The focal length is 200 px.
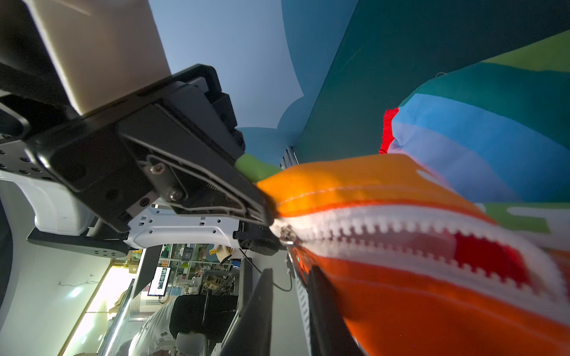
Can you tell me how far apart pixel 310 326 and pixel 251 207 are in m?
0.05

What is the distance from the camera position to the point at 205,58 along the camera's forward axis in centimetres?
52.7

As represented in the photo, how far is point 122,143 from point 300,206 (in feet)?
0.29

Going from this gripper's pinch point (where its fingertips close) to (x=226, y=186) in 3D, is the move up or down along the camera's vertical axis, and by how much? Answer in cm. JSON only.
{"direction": "up", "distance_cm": 4.2}

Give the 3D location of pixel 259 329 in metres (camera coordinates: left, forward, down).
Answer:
(0.008, 0.061, 0.048)

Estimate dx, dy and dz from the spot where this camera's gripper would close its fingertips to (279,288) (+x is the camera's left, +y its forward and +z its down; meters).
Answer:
(0.015, 0.416, 0.249)

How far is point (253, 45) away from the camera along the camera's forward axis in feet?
1.74

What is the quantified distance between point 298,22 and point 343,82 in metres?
0.21

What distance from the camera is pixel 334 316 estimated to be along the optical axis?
0.06 meters

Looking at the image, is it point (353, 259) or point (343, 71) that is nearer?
point (353, 259)

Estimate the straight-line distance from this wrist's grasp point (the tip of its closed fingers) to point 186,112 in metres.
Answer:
0.09

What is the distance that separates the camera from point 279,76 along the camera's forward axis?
22.80 inches

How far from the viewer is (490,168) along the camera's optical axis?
16.8 cm

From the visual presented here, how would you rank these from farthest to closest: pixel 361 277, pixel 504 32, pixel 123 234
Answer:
pixel 123 234 → pixel 504 32 → pixel 361 277

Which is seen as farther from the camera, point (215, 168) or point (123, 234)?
point (123, 234)

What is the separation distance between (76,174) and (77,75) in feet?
0.14

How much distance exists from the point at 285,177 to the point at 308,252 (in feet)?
0.09

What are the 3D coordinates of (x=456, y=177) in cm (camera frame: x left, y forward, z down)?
(-16.4, 19.2, 1.3)

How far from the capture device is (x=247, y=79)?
57.0 cm

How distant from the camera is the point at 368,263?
2.75 inches

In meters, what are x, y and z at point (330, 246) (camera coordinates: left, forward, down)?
(-0.016, 0.072, 0.028)

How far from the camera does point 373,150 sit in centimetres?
31.7

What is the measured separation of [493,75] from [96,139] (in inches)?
11.58

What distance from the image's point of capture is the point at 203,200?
0.372 ft

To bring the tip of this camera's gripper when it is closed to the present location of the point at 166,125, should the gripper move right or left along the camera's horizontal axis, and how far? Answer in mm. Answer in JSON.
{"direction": "left", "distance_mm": 53}

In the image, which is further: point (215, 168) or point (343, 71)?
point (343, 71)

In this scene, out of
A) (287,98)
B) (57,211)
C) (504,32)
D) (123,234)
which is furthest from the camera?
(287,98)
